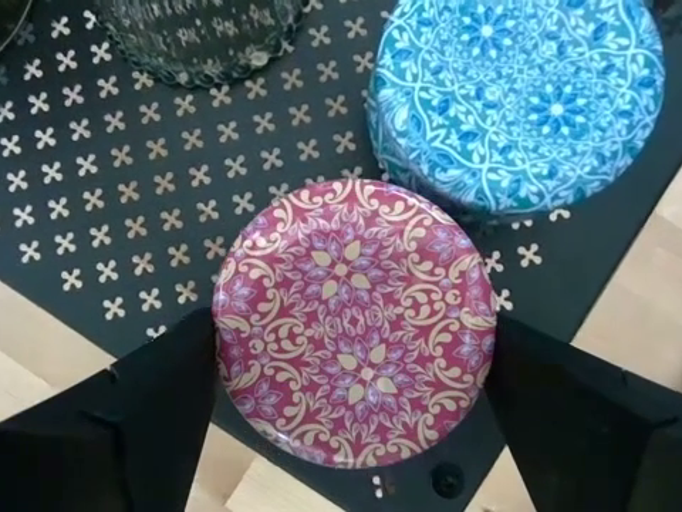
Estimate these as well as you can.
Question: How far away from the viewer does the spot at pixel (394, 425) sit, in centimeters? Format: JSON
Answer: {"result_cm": 9.8}

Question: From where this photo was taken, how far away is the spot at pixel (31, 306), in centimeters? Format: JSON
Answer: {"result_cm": 26.9}

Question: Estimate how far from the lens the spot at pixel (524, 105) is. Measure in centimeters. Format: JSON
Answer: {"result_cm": 10.2}

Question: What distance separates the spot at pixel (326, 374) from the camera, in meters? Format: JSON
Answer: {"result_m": 0.098}

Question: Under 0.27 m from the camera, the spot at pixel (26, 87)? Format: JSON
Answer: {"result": true}

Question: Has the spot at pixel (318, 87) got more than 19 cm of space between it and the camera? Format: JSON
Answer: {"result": false}

